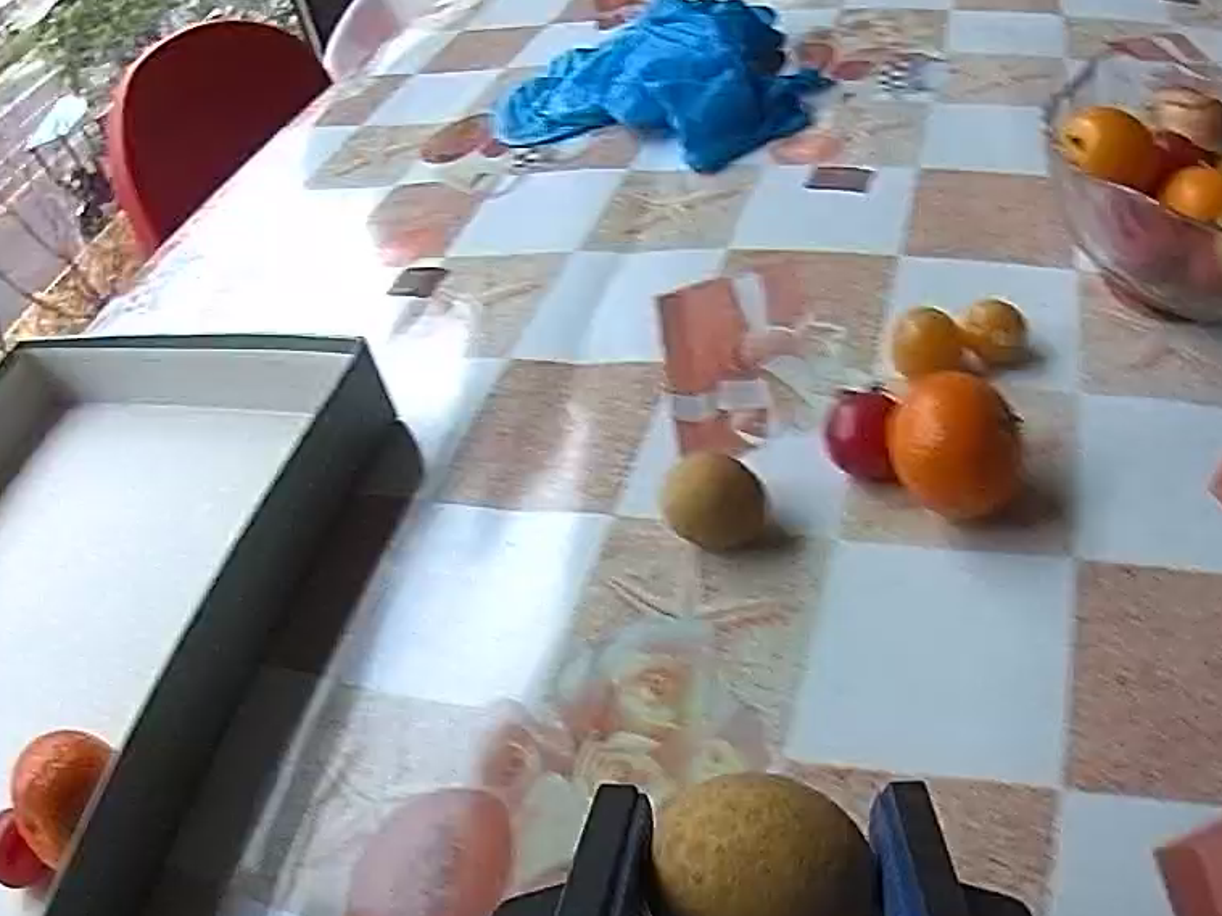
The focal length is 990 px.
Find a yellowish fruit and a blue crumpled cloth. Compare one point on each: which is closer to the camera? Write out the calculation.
Yellowish fruit: pixel (709, 503), depth: about 24.9 cm
Blue crumpled cloth: pixel (656, 84), depth: about 38.6 cm
Compare the depths: 24.9 < 38.6
Closer to the camera: yellowish fruit
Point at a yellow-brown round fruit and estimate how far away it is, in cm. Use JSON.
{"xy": [762, 881], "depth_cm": 10.2}
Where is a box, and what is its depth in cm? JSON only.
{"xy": [139, 503], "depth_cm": 30.8}
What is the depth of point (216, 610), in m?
0.238
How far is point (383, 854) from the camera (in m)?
0.219
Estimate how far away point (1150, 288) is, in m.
0.286
